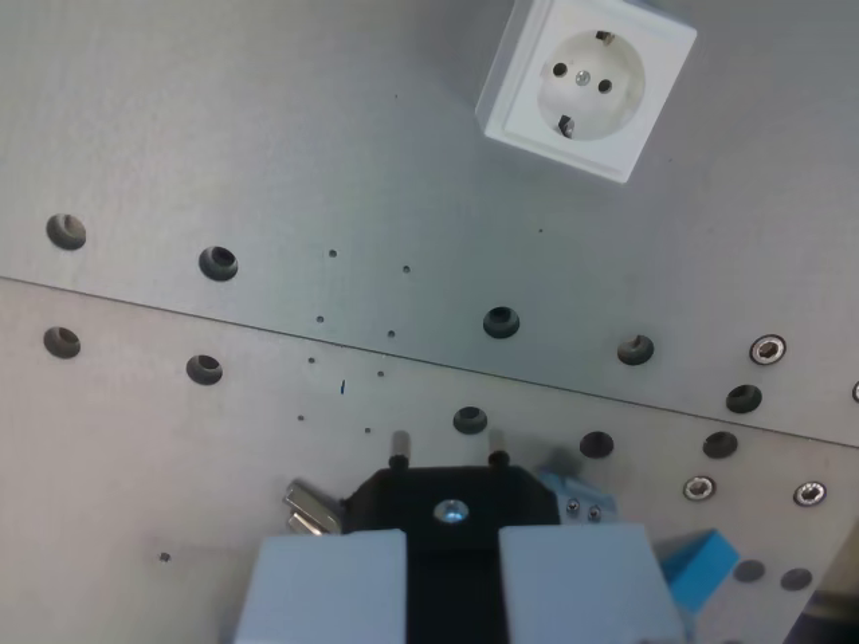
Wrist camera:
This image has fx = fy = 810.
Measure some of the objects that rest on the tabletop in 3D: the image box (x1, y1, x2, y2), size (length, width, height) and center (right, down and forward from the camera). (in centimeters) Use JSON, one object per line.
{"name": "light blue plastic part", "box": [660, 530, 740, 614], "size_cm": [4.3, 2.7, 1.5], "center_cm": [15.4, 14.1, 46.6]}

